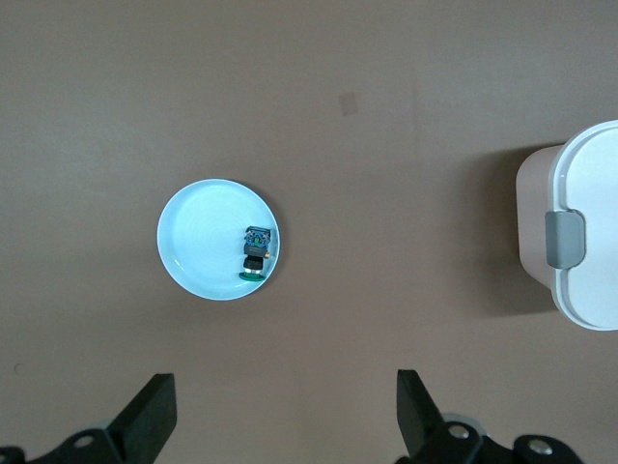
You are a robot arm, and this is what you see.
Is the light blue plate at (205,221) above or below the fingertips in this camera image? above
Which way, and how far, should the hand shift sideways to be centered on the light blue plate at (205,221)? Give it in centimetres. 15.3 cm left
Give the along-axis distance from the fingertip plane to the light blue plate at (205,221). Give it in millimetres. approximately 410 mm
